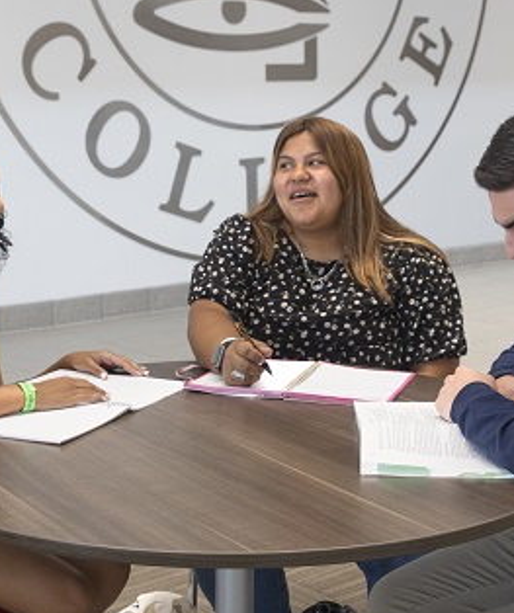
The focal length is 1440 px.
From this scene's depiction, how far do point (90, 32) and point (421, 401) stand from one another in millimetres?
4498

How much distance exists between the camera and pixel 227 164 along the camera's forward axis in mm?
7220

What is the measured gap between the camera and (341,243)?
291 centimetres

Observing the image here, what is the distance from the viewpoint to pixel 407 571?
7.65ft

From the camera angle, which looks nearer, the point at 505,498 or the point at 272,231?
the point at 505,498

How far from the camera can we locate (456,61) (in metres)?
8.13

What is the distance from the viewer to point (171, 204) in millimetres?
7046

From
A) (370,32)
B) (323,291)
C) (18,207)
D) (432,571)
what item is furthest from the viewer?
(370,32)

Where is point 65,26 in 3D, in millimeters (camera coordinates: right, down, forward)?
(-871, -1276, 6496)

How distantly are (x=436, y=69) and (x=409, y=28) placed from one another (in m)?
0.31

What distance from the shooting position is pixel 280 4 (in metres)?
7.26

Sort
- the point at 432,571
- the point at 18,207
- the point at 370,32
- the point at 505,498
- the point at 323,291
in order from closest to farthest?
the point at 505,498 → the point at 432,571 → the point at 323,291 → the point at 18,207 → the point at 370,32

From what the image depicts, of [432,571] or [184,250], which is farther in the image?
[184,250]

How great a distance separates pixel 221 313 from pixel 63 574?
2.35 feet

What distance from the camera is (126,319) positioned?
271 inches

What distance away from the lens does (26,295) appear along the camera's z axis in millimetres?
6590

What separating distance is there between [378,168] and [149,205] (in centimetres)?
148

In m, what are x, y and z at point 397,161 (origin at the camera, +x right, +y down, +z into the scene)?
(0.78, -0.80, 7.90)

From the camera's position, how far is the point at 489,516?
1.85 metres

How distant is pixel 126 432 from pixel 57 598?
283mm

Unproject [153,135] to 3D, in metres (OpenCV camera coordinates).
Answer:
(-0.50, -0.82, 6.89)

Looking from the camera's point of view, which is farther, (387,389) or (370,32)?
(370,32)

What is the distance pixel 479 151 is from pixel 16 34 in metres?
3.12
